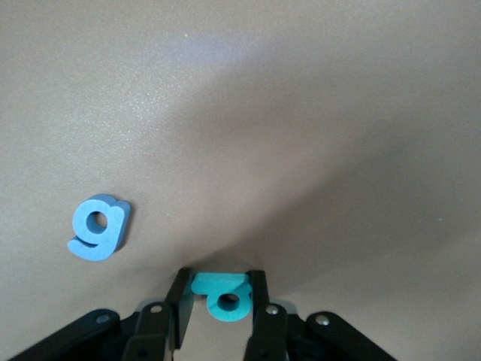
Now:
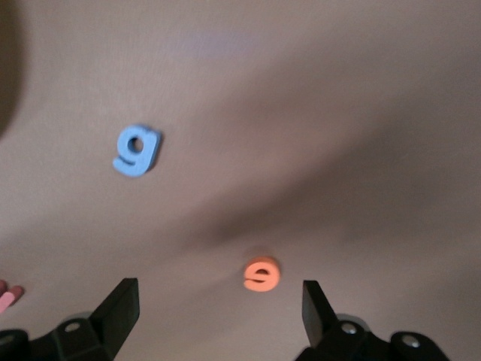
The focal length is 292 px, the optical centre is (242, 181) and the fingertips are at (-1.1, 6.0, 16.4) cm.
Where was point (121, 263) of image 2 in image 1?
out of view
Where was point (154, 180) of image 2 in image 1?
[123, 262]
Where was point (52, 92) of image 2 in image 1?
out of view
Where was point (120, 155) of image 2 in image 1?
[77, 235]
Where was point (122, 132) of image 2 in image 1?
[78, 207]
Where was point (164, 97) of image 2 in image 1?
[134, 159]
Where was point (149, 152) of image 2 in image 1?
[115, 228]
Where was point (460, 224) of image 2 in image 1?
out of view
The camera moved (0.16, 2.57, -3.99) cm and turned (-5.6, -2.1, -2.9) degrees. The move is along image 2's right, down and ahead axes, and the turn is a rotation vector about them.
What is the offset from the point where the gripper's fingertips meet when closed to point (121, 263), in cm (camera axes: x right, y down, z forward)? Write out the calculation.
Match in image 1: out of view, so can't triangulate
Depth: about 21.9 cm
Right of the camera = (x - centre x) * depth / focal length = (121 - 242) * 21.9 / 292 = -9.1 cm
Down from the camera = (y - centre y) * depth / focal length = (263 - 181) * 21.9 / 292 = 6.1 cm
From the fingertips = (right, down, depth) - fingertips = (-9.1, 6.1, 21.9) - (-1.1, 6.0, 16.4) = (-8.0, 0.1, 5.5) cm
If I closed now, would that point be between the fingertips? no
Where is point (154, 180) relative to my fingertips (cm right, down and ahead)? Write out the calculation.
Match in image 1: (123, 262)
Lens distortion: small
With the camera's turn undone = (123, 262) rotated by (5.6, 2.1, 2.9) degrees = (135, 225)
Shift in y = 225 - 180 = 45 px
Pixels from centre = 225 - 181 = 44 px
Depth = (focal length * move down - pixels from centre * move ahead) / shift = (292 * 2.57 - 44 * (-3.99)) / 45 = (750.44 - (-175.56)) / 45 = 926 / 45 = 20.6 cm
Right of the camera = (x - centre x) * depth / focal length = (154 - 242) * 20.6 / 292 = -6.2 cm
Down from the camera = (y - centre y) * depth / focal length = (180 - 181) * 20.6 / 292 = -0.1 cm
From the fingertips = (right, down, depth) - fingertips = (-6.2, -0.1, 20.6) - (-1.1, 6.0, 16.4) = (-5.1, -6.1, 4.2) cm
If I closed now, would that point be between the fingertips? no
